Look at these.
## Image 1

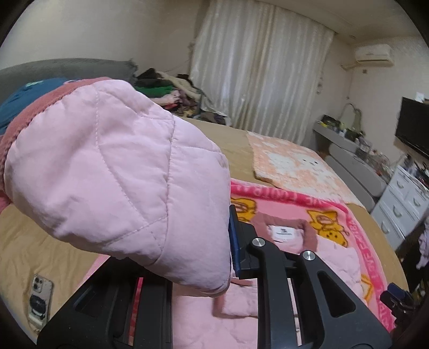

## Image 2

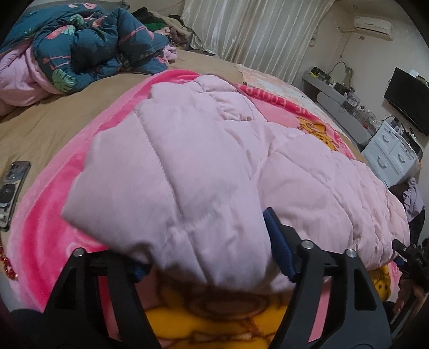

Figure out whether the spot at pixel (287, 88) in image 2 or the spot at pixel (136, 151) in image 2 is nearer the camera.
The spot at pixel (136, 151) in image 2.
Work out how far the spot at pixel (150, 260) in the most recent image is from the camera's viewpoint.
~0.07m.
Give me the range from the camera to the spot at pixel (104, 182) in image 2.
~0.08m.
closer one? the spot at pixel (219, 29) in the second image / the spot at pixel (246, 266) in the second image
The spot at pixel (246, 266) in the second image.
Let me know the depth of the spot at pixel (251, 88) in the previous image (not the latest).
~2.31m.
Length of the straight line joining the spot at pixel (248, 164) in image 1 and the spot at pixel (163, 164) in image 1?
~0.90m.
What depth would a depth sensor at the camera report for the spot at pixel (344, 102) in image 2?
~1.68m.
